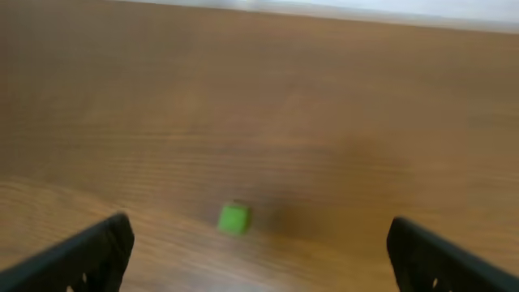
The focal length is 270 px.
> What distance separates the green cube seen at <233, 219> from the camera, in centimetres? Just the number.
30.5
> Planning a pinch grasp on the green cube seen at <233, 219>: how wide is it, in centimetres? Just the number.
3.6
